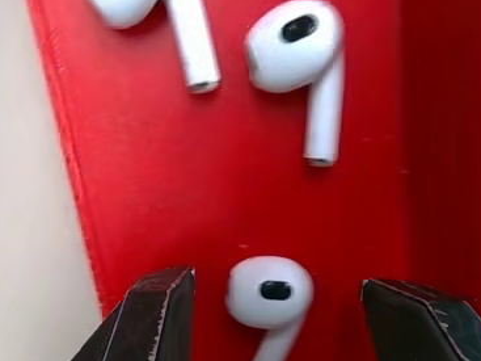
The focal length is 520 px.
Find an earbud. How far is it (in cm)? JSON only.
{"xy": [294, 45], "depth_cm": 9.0}
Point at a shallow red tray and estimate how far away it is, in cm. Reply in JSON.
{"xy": [201, 180], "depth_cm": 10.4}
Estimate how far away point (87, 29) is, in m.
0.094
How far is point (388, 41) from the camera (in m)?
0.103
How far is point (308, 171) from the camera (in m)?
0.107
